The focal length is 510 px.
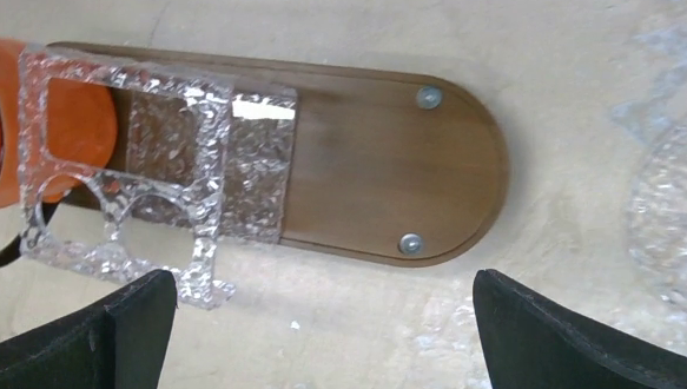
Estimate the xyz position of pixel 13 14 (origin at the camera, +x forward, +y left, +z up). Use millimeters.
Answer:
(344, 223, 121)

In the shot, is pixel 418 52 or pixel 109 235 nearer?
pixel 109 235

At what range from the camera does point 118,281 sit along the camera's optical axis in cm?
22.5

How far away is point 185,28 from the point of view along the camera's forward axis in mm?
316

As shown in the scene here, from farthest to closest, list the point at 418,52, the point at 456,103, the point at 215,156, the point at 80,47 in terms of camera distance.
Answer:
the point at 80,47, the point at 418,52, the point at 456,103, the point at 215,156

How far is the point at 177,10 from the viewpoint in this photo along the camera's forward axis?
31.6cm

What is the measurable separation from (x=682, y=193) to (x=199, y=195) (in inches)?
9.37

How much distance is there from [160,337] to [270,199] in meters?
0.157

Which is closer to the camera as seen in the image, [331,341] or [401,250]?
[401,250]

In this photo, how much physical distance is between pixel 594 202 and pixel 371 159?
12.0 centimetres

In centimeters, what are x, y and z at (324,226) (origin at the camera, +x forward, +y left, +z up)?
(28.5, 1.1, -1.8)

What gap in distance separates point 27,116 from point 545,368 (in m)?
0.228

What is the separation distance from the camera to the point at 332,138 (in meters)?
0.276

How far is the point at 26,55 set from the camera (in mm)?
218

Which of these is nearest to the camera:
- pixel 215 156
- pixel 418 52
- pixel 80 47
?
pixel 215 156

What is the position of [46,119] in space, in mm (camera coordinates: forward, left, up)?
(225, 132, 33)

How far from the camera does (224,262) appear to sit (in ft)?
1.089

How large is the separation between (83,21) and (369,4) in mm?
188

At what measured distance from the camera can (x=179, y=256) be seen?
0.339 meters

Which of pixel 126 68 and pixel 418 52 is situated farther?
pixel 418 52

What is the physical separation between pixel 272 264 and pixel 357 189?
0.085 m

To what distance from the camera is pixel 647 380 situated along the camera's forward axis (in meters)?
0.071

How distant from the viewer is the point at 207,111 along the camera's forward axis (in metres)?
0.204
